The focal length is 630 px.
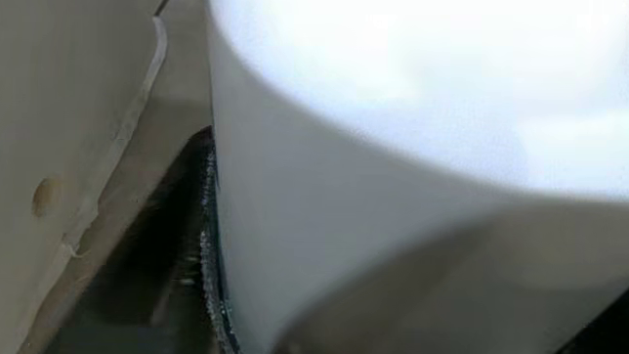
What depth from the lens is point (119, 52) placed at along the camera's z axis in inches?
12.19

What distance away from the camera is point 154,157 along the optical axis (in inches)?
13.15

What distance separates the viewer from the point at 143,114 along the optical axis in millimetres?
345

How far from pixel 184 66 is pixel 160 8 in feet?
0.156

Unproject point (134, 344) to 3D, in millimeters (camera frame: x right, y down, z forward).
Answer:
(-21, 20, 75)

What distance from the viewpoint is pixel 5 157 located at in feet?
0.766

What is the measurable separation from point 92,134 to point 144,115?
0.050 metres

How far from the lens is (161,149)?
33.7cm

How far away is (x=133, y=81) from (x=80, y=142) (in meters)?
0.057

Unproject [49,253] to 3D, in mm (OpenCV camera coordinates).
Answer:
(-119, 34, 284)

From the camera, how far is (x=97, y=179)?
0.313 m

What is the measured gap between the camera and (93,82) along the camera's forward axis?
0.952 feet

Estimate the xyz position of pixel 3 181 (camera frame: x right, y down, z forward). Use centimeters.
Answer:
(-11.5, 0.1, 23.5)

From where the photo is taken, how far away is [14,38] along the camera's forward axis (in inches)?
8.77

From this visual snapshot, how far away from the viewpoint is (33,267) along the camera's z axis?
10.77 inches
